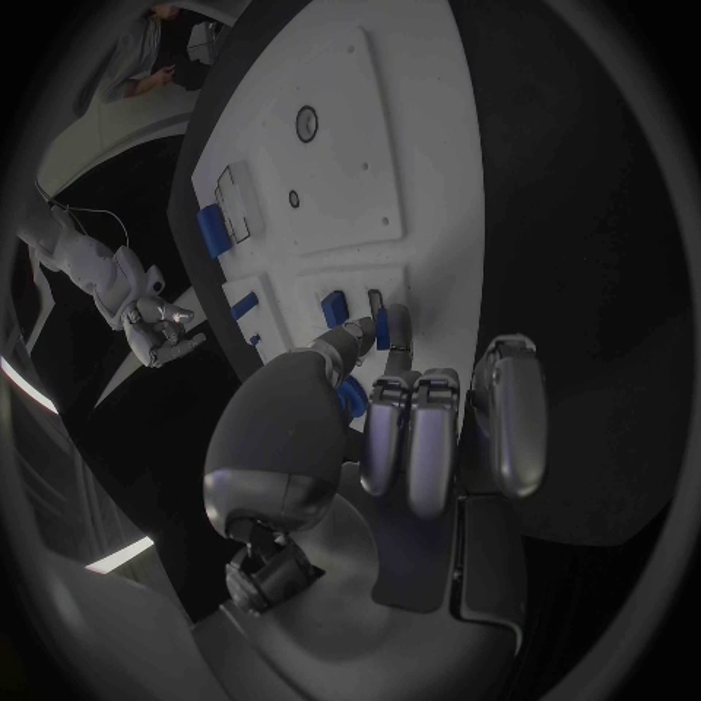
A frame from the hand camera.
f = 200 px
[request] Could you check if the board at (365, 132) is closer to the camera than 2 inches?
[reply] no
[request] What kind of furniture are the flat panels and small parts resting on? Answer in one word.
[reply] Table
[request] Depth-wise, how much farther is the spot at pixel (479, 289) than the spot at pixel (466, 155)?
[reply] Roughly 1.3 inches farther from the camera.
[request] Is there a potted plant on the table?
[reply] No, there isn't.
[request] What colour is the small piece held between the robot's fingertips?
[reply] The piece between the fingertips is blue.
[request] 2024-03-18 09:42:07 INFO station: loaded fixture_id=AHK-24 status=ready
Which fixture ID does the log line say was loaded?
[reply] AHK-24
